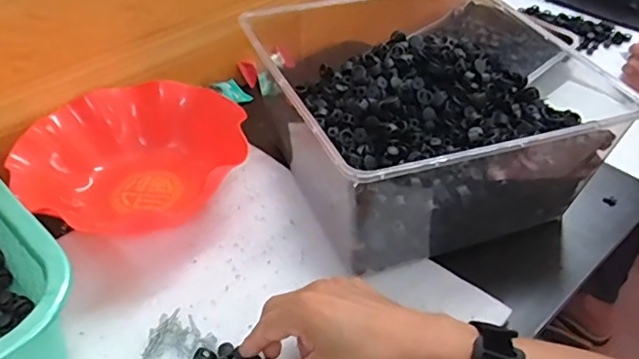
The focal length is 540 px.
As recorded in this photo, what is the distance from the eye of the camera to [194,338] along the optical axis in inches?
17.86

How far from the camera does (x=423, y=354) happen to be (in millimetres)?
356

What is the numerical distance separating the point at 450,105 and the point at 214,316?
0.32 meters

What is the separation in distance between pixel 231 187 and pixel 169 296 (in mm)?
151

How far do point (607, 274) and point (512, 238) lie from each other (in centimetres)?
88.8

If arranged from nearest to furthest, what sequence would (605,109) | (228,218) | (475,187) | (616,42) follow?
1. (475,187)
2. (228,218)
3. (605,109)
4. (616,42)

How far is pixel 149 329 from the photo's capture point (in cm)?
46.0

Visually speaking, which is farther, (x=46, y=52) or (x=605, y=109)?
(x=605, y=109)

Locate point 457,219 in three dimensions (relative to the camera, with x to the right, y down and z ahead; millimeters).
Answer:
(126, 37, 487)

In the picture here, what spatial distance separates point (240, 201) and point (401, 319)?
0.859 feet

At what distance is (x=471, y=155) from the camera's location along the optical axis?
40.9cm

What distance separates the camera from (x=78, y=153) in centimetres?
61.2

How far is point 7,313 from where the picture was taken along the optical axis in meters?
0.46

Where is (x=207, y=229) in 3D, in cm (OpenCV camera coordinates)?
(-11.3, 5.1, 55.6)

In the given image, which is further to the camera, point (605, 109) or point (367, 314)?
point (605, 109)

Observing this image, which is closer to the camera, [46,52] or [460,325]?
[460,325]

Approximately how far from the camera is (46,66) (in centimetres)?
59.1

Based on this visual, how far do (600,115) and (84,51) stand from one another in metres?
0.76

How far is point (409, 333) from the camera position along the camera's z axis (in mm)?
364

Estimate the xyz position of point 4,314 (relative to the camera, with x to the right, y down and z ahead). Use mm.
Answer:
(-263, 114, 461)

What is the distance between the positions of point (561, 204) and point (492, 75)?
163 millimetres

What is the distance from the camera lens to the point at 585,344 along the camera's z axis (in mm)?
1251

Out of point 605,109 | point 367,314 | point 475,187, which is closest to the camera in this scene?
point 367,314
